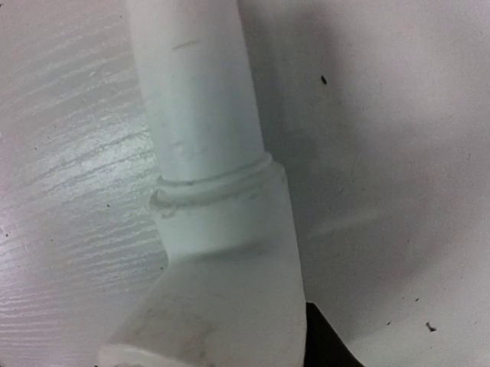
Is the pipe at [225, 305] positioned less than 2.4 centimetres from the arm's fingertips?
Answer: No.
